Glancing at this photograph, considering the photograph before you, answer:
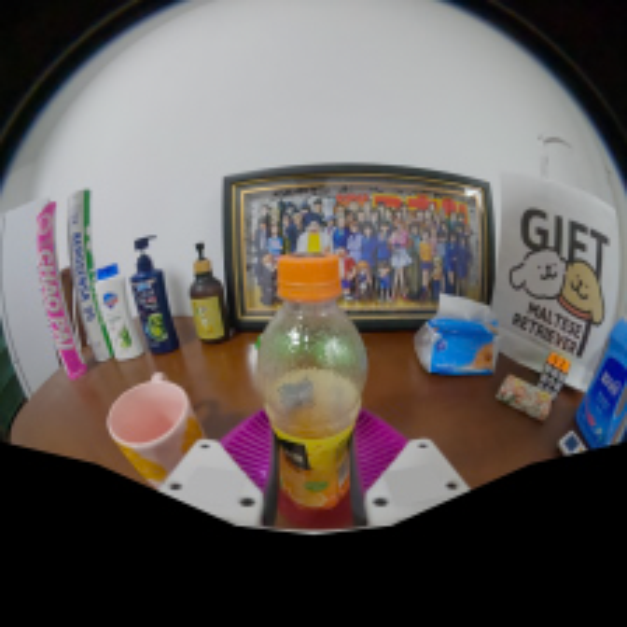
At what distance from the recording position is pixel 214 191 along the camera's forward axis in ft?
1.73

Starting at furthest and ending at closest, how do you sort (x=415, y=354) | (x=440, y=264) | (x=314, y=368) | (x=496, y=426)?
(x=440, y=264), (x=415, y=354), (x=496, y=426), (x=314, y=368)

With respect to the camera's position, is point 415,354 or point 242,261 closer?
point 415,354

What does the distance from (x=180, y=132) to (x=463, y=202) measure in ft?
2.52

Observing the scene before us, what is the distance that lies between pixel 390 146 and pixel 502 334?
491mm

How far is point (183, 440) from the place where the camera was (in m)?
0.16

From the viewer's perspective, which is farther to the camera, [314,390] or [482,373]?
[482,373]

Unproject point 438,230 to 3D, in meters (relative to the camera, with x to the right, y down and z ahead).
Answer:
(0.270, -0.178, 0.467)

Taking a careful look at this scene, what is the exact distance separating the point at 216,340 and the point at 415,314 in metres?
0.42

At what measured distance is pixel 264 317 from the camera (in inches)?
20.70

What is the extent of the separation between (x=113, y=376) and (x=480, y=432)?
62.9 centimetres

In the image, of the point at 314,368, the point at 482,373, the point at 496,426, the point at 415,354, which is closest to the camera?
the point at 314,368

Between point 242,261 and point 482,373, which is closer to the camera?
point 482,373

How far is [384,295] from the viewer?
1.646 feet

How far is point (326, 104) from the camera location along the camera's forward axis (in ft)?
1.43

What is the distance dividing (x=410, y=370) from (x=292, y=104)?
2.147 ft

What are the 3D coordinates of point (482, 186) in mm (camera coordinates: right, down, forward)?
(386, -290, 401)

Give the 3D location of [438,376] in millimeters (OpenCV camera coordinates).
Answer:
(200, 105, 353)

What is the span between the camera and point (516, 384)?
0.26m

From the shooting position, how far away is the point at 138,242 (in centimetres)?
36.4

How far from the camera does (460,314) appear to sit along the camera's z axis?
0.34m

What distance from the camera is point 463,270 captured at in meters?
0.48

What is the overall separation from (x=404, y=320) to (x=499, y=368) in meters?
0.23
